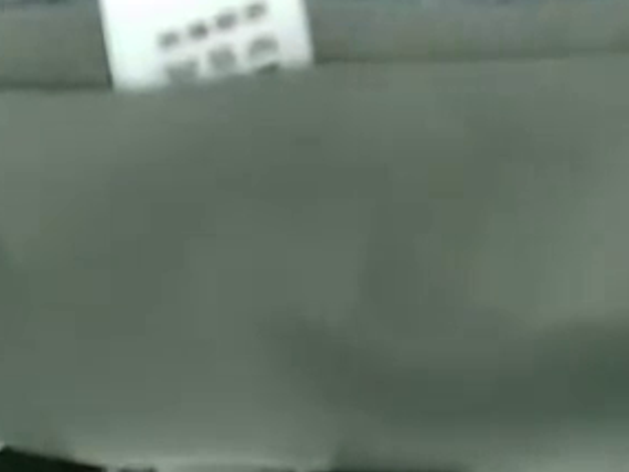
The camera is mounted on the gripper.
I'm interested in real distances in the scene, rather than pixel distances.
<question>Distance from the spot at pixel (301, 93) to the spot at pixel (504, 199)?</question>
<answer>23mm</answer>
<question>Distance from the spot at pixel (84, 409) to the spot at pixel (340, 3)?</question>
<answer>52mm</answer>
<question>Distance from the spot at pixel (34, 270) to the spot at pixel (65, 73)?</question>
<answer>21mm</answer>
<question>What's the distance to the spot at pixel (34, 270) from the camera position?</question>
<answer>99mm</answer>
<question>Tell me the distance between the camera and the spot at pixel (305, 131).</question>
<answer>94mm</answer>
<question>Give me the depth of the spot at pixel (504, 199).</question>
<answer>100mm</answer>
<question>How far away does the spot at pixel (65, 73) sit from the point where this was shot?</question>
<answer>91mm</answer>
